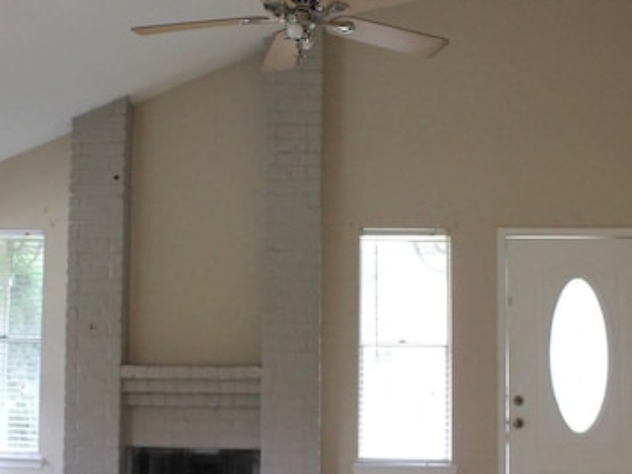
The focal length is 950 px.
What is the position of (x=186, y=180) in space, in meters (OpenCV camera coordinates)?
(-0.83, -0.36, 6.06)

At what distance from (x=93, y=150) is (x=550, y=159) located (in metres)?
2.85

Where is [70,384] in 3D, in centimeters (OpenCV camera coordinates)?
(-150, 90, 578)

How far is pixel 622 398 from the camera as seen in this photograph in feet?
19.3

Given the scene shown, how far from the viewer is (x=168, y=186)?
238 inches

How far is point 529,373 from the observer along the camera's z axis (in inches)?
233

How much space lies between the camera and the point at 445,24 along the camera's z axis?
6069 mm

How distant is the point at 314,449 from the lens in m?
5.69

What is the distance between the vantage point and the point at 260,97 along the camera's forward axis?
6.07 metres

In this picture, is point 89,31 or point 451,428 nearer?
point 89,31

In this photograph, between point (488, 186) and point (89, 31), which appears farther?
point (488, 186)

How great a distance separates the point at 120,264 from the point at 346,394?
5.26ft

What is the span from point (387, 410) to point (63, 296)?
218cm

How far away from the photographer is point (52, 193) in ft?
20.1

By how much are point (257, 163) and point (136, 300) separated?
45.7 inches

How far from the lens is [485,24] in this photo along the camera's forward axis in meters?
6.07

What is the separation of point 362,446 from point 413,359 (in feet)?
2.05

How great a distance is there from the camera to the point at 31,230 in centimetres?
615

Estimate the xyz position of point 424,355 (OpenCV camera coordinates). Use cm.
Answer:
(67, 74, 596)

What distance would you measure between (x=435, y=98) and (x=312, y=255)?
1.27m
